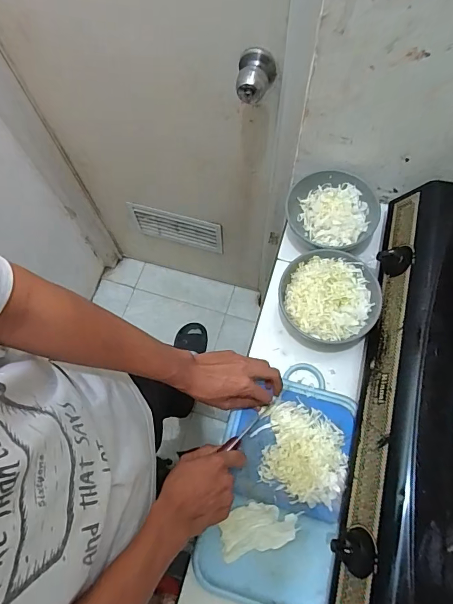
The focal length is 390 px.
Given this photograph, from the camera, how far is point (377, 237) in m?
0.716

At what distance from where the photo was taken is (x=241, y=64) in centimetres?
64.4

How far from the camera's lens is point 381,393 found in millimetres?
561

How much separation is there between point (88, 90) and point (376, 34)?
688 mm

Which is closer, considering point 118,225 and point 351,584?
point 351,584

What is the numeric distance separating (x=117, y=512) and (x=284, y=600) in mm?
287

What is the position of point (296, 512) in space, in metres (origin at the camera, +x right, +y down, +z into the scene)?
(0.100, 0.301, 0.559)

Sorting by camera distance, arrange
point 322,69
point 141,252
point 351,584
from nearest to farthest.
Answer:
point 351,584 → point 322,69 → point 141,252

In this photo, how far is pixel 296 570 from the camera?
54.8 centimetres

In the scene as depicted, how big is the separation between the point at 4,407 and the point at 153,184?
0.948 metres

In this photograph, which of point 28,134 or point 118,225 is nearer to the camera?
point 28,134

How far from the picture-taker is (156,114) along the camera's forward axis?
0.948m

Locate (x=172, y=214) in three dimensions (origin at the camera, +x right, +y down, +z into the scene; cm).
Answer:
(-17.1, -27.8, 124.1)

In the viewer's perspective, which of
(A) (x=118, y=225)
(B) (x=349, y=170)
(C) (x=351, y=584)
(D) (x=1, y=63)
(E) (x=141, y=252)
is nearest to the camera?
(C) (x=351, y=584)

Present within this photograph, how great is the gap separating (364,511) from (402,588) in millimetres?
86

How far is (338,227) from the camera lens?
0.706m

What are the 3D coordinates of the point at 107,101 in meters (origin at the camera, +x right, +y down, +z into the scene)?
(-0.285, -0.479, 0.934)

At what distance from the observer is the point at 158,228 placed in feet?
4.445

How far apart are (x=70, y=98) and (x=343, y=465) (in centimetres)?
98.5

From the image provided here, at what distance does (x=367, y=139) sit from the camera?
62.9 cm

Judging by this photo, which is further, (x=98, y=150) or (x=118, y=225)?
(x=118, y=225)

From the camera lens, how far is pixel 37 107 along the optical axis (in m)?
0.973

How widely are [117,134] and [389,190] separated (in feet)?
2.302
